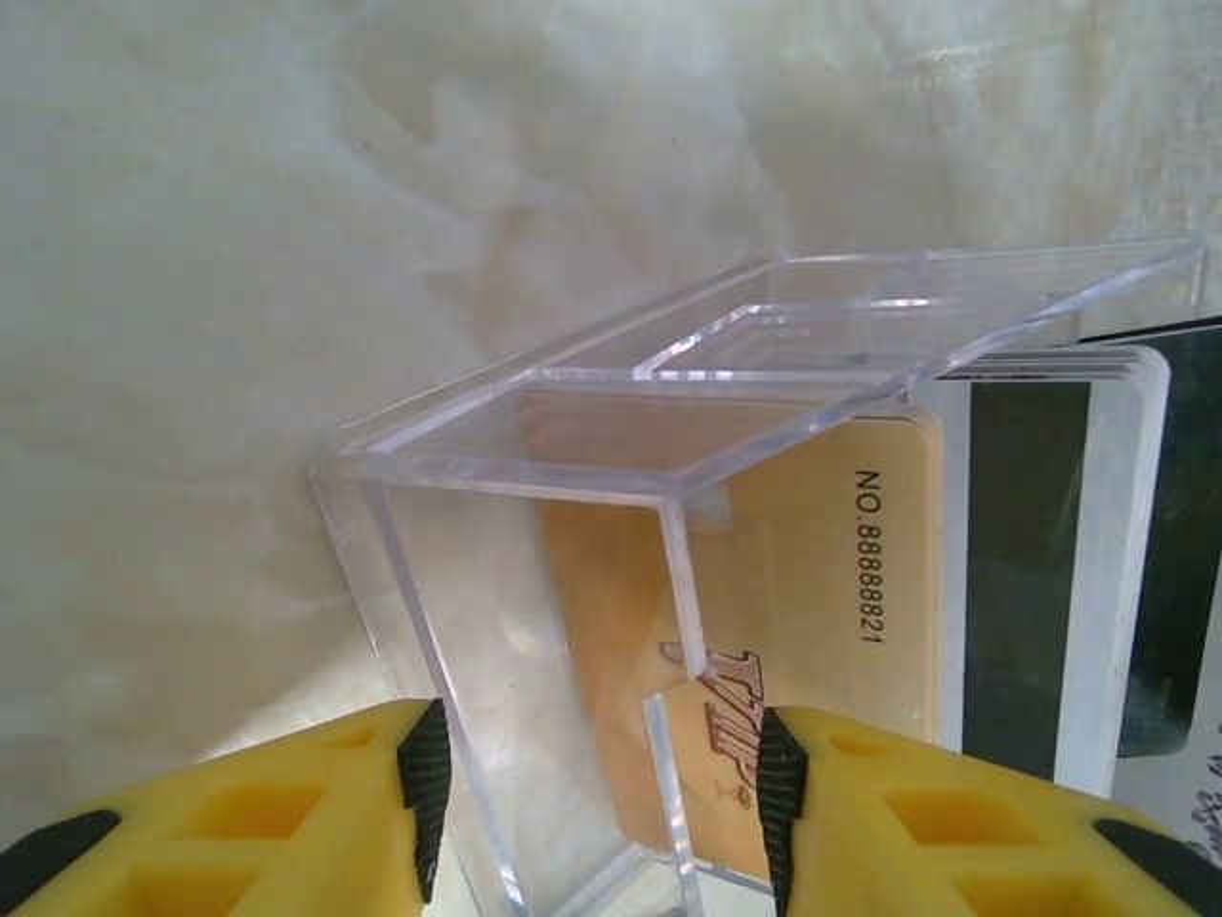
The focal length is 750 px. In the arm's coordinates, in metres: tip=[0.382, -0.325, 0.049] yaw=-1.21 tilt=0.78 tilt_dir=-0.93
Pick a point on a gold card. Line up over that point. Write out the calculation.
Gold card: pixel (837, 602)
Where the gripper would land: (469, 651)
Gap right in the image ~ 0.022 m
Gap up in the image ~ 0.018 m
Image right, in the arm's axes = (cos(yaw), sin(yaw)) = (cos(-1.21), sin(-1.21)) = (0.353, -0.936)
Image up, in the arm's axes = (-sin(yaw), cos(yaw)) = (0.936, 0.353)
Move = gap right * image right + gap up * image up = 0.022 * (0.353, -0.936) + 0.018 * (0.936, 0.353) = (0.025, -0.014) m
New position = tip + move = (0.382, -0.325) + (0.025, -0.014) = (0.407, -0.339) m
Distance to move = sqrt(0.025**2 + (-0.014)**2) = 0.029 m
Already lined up (within 0.02 m)? 0.029 >= 0.02, so no
